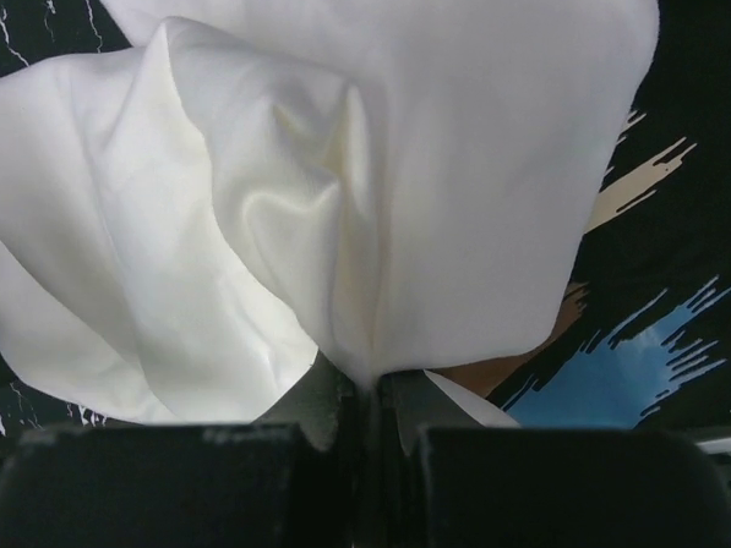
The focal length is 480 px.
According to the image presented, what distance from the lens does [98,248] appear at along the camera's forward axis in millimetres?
176

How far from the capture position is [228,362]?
0.585 feet

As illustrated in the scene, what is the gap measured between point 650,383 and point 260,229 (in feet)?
0.616

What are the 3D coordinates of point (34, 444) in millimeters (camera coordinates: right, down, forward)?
(-24, 12, 35)

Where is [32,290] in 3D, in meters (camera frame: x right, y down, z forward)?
(-0.128, 0.006, 0.185)

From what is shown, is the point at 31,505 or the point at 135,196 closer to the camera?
the point at 31,505

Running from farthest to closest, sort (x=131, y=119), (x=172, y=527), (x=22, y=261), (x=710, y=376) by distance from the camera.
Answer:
1. (x=710, y=376)
2. (x=22, y=261)
3. (x=131, y=119)
4. (x=172, y=527)

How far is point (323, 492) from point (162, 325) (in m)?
0.147

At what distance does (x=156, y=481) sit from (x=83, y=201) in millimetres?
164

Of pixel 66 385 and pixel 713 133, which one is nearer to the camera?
pixel 713 133

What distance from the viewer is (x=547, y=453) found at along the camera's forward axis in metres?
0.033

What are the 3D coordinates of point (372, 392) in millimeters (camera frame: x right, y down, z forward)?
(2, 24, 96)

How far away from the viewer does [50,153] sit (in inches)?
6.47

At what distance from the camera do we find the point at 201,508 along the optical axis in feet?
0.101

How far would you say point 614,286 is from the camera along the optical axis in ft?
0.662

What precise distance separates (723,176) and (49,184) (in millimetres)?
249

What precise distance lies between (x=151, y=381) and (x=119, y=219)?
6.9 cm

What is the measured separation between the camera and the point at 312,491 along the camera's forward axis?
0.148ft

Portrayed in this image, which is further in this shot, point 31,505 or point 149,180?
point 149,180

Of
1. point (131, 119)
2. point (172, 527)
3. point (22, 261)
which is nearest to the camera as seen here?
point (172, 527)

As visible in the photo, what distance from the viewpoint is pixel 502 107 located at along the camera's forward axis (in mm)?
140

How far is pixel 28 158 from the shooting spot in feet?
0.542

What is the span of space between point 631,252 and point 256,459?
0.667 ft
